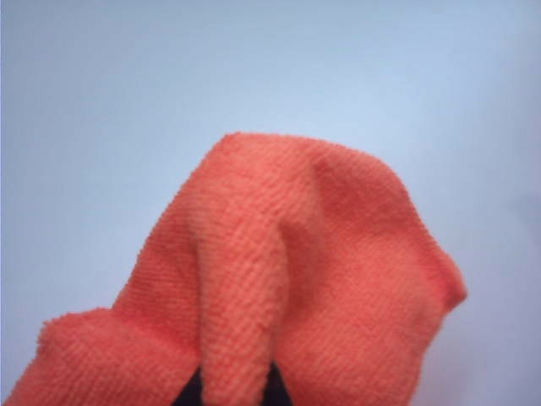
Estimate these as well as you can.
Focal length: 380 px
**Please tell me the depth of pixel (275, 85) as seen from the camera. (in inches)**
The estimated depth of pixel (275, 85) from the camera is 11.9 in.

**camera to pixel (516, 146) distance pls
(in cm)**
From the viewpoint of this photo, pixel (516, 146) is 26.7 cm away.

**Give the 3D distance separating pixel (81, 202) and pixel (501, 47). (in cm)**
The Euclidean distance from pixel (81, 202) to pixel (501, 47) measures 35.4 cm.

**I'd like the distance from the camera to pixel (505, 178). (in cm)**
In this image, the depth of pixel (505, 178) is roughly 25.2 cm.

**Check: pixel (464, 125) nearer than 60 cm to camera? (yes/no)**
Yes

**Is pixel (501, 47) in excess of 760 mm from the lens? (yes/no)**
No

